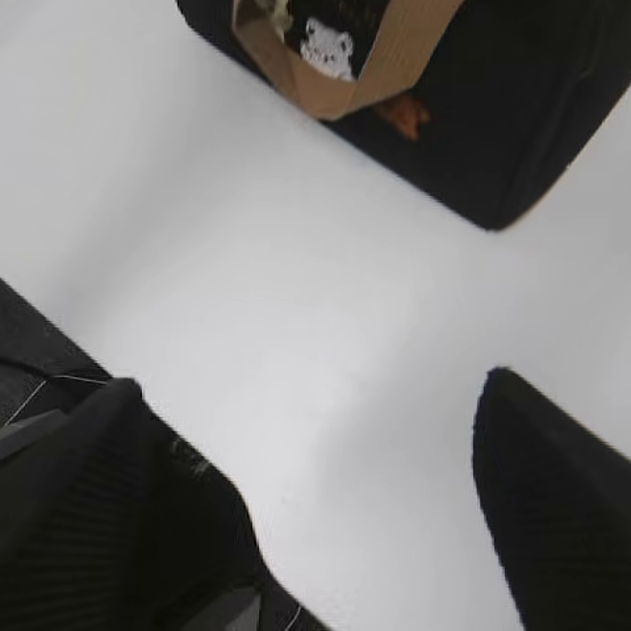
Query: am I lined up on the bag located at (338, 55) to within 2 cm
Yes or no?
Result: No
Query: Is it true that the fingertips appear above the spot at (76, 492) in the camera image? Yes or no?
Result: Yes
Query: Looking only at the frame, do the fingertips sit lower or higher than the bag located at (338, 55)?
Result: Lower
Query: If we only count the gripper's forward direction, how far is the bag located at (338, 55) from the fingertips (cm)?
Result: Roughly 27.3 cm
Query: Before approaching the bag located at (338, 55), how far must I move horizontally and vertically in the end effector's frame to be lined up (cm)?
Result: 1.9 cm to the right, then 4.4 cm up
